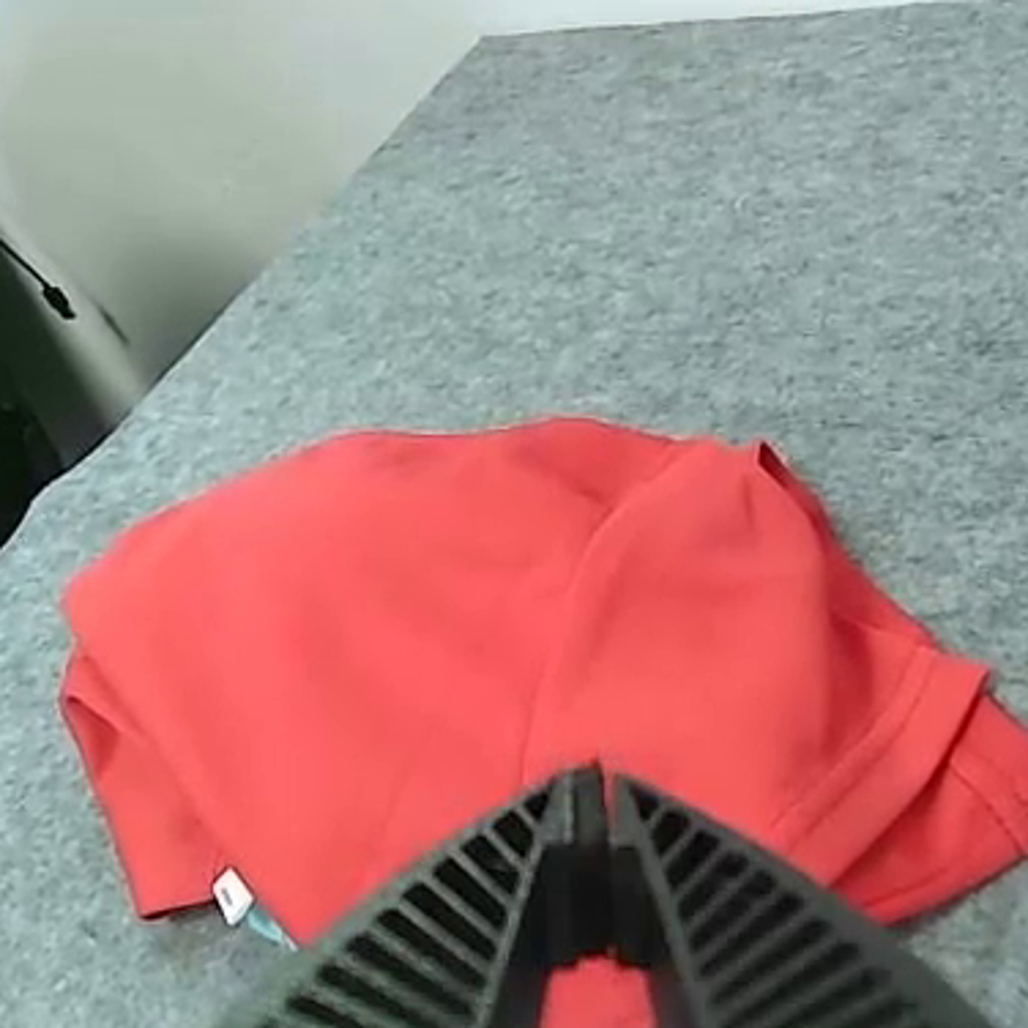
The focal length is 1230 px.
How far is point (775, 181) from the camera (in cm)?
43.9
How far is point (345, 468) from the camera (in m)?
0.313
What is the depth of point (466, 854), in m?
0.116
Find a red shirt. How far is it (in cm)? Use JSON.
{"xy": [496, 619], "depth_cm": 27.5}
